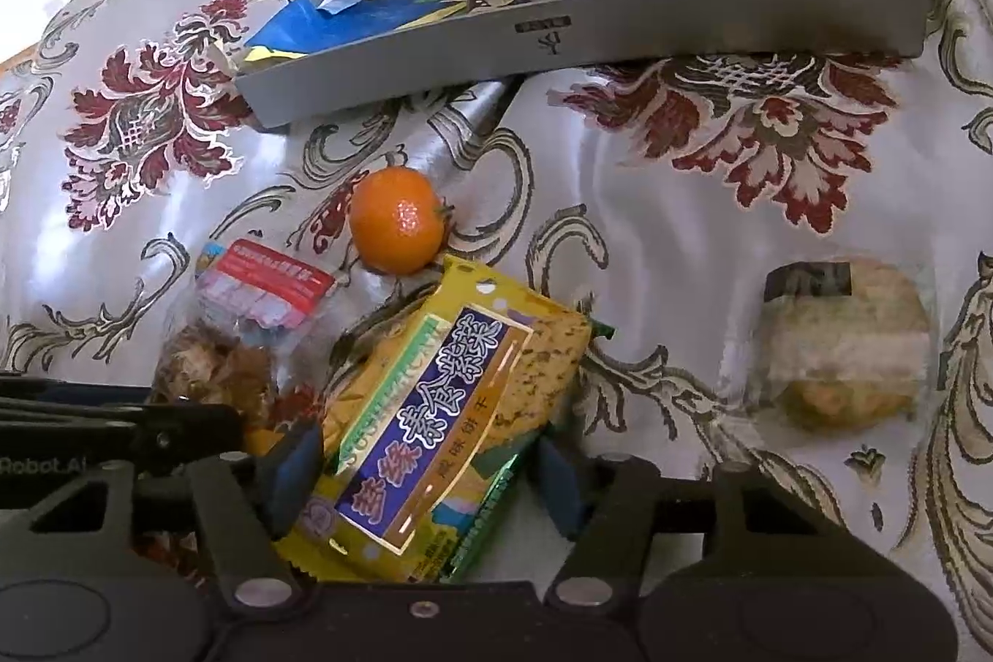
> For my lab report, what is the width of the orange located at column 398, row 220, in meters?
0.03 m
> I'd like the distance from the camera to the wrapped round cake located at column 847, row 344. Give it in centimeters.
11 cm
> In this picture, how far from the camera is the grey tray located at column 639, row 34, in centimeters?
19 cm
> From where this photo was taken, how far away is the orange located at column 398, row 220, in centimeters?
18 cm
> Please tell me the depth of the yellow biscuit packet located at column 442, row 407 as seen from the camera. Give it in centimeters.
15 cm
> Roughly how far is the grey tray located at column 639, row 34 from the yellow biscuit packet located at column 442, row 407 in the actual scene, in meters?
0.17 m
